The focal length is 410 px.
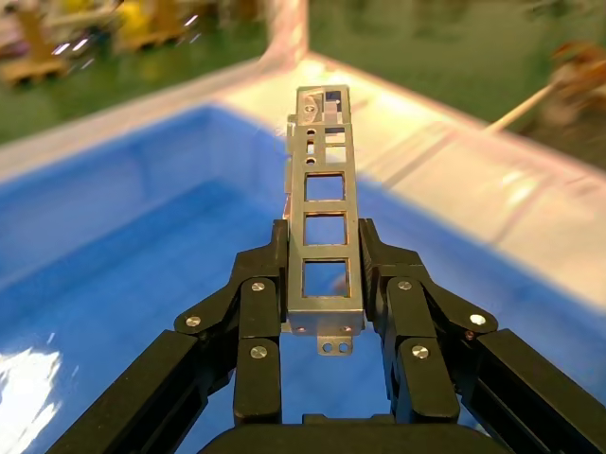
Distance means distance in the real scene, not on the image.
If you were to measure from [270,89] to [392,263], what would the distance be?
0.45 metres

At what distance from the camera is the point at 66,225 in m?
0.30

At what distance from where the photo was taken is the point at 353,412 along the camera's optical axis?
9.31 inches

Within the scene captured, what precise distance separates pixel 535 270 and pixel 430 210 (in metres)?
0.10

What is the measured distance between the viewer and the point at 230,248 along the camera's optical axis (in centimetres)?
32.2

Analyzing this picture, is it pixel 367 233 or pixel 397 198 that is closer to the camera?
pixel 367 233

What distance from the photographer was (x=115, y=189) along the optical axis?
1.035 feet

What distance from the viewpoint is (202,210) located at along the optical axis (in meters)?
0.35

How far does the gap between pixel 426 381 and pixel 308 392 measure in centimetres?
17.2

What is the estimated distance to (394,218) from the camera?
278mm

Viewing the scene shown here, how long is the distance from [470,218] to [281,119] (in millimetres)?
235

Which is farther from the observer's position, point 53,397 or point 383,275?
point 53,397

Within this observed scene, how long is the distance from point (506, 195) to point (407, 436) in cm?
38.8

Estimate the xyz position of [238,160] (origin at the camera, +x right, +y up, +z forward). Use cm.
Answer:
(-5.7, 5.8, 36.1)

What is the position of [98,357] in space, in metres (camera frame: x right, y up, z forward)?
(-0.126, -0.081, 0.252)

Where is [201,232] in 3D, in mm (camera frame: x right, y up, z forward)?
(-82, -4, 333)

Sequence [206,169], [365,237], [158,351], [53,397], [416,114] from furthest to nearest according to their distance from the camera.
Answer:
1. [416,114]
2. [206,169]
3. [53,397]
4. [365,237]
5. [158,351]

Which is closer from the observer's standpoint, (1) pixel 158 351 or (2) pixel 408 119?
(1) pixel 158 351

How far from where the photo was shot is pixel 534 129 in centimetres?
120.1

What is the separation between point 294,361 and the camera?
0.844 feet

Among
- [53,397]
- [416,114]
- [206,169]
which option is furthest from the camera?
[416,114]

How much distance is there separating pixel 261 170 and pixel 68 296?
172 millimetres

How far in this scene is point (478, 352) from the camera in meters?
0.10
